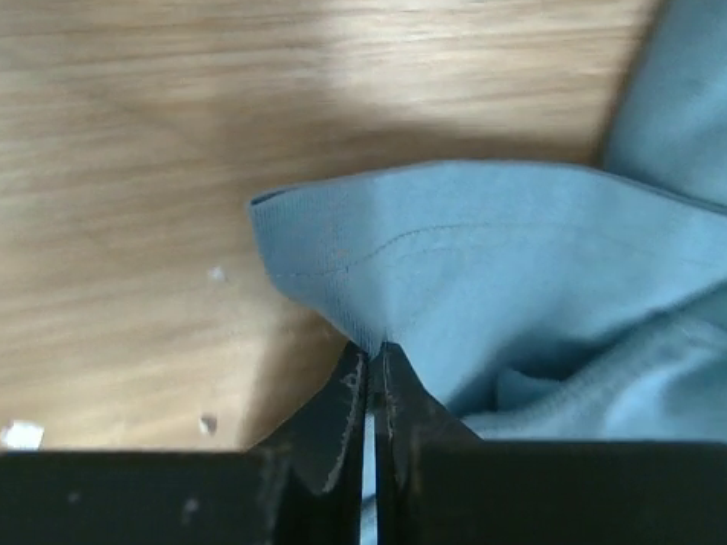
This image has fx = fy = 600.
Operator: Depth estimate for the surface at (547, 63), please. [cm]
Robot: 14.7
Operator: Which is nearer to us in this shot, the surface at (180, 2) or the surface at (642, 147)?
Robot: surface at (180, 2)
Operator: From the camera, how far is the surface at (348, 153)? [cm]
Robot: 14.5
Operator: How far does the surface at (527, 287) lie from the point of view of this shot? [cm]
Robot: 17.1
Operator: Calculate the distance from the surface at (527, 287) to the surface at (42, 212). [cm]
Robot: 12.4
Operator: Less than 9 centimeters between the lens and the surface at (42, 212)? True or false?
Robot: False.
Operator: Roughly how far is the surface at (180, 2) from the surface at (348, 153) in the actual scene? [cm]
Robot: 4.9
